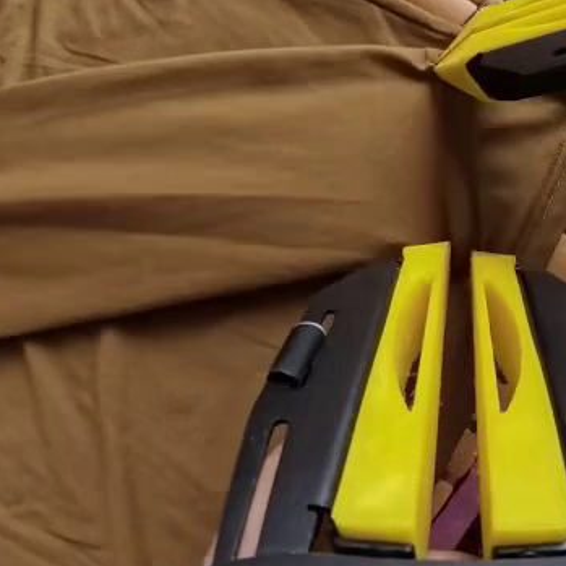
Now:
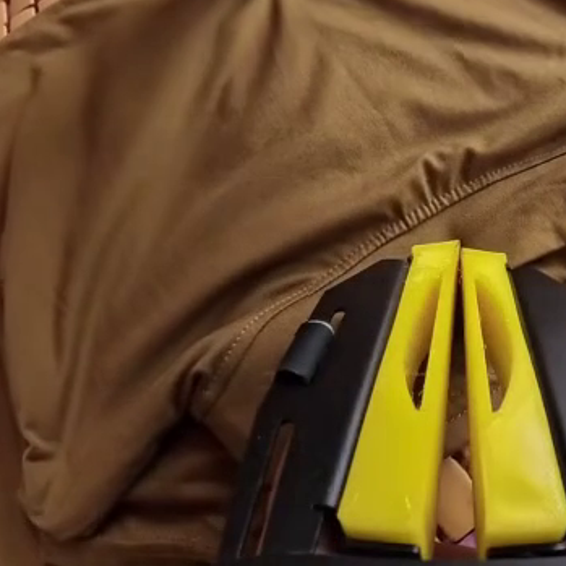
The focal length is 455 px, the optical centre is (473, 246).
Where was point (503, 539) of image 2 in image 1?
on the gripper
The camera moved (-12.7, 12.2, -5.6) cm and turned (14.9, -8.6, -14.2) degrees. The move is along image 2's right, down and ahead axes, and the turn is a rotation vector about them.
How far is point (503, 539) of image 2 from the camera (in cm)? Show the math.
Match in image 1: it moves with the camera, so can't triangulate
Depth by eye ~ 6.0 cm
